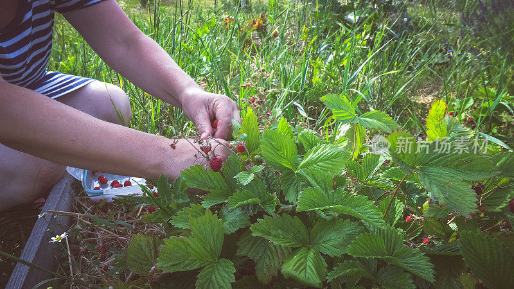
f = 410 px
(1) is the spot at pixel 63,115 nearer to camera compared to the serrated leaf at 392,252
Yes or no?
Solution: No.
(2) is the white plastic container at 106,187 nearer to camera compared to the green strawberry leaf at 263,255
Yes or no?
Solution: No.
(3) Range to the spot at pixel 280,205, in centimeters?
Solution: 52 cm.
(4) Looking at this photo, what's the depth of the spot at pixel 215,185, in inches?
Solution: 22 in.
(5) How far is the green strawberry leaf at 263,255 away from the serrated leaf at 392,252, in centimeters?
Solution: 15 cm.
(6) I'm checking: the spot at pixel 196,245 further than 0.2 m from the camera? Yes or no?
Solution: Yes.
